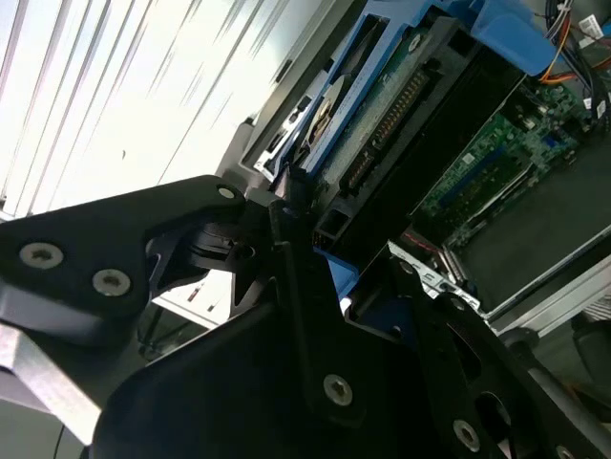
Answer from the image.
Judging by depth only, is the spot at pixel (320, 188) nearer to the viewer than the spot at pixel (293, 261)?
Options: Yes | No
No

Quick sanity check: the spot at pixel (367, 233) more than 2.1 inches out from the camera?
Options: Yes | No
Yes

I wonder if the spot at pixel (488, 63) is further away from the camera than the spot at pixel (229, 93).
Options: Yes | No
No

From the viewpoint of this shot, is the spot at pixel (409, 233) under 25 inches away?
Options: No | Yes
Yes

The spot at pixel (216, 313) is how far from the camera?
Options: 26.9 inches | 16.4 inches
26.9 inches

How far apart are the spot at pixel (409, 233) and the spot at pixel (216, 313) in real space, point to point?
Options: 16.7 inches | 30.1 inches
16.7 inches

